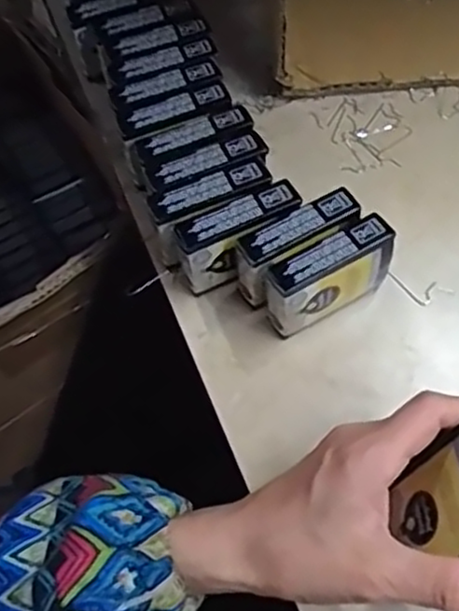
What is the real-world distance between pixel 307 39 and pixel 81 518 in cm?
37.3

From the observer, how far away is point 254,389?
1.294ft

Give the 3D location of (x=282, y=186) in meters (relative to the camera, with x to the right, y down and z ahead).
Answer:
(0.030, -0.069, 0.385)

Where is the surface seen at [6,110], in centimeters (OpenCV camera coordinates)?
(-25.6, -22.4, 76.1)

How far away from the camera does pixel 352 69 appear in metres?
0.484

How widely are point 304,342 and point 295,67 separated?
0.207 m

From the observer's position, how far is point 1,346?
1.612 ft

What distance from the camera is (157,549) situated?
1.038ft

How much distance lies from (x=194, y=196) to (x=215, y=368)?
0.101 metres

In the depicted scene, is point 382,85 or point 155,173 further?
point 382,85

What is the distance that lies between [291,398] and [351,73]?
0.246m

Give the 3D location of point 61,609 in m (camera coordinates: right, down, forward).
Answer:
(-0.073, 0.131, 0.301)

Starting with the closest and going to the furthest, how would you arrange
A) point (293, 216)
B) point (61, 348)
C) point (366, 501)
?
point (366, 501) → point (293, 216) → point (61, 348)

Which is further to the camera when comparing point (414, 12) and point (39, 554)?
point (414, 12)

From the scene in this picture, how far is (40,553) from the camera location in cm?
32.0

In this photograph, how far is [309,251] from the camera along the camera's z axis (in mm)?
366

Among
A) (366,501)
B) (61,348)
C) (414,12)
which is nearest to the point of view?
(366,501)

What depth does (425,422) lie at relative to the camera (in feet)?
0.999

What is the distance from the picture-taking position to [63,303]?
0.504 metres

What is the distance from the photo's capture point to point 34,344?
1.711 ft

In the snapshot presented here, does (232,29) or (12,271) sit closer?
(232,29)

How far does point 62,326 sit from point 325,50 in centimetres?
29.1

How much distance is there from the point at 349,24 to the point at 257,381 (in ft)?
0.958
